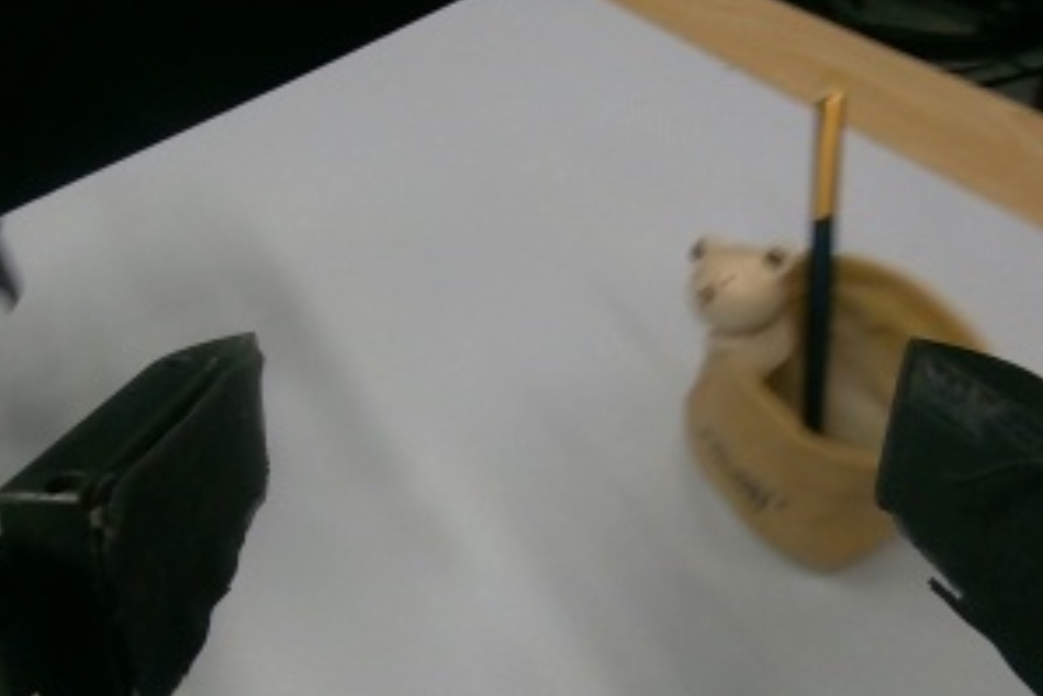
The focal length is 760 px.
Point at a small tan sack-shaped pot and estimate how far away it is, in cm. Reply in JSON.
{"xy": [792, 473], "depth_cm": 21.5}
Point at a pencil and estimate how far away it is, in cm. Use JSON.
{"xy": [827, 106], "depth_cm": 22.9}
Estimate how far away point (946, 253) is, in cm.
32.7
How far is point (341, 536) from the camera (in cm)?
29.3
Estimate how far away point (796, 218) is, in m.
0.35
